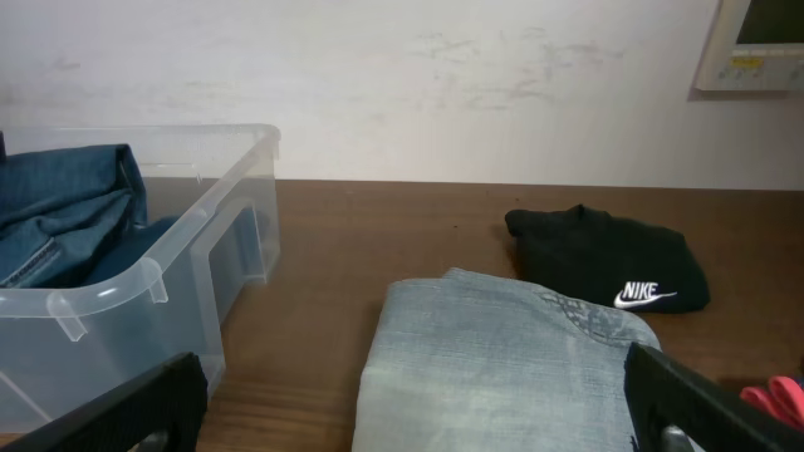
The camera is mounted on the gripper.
Would cropping away the right half of this picture keep the black garment at x=618, y=263 in view?
(1) yes (2) no
2
Is the part of the container at x=88, y=334 lost if only the left half of the frame is kept?
(1) no (2) yes
1
After turning this image 90 degrees to the right, is the black garment at x=618, y=263 in the top or bottom half?
(1) top (2) bottom
2
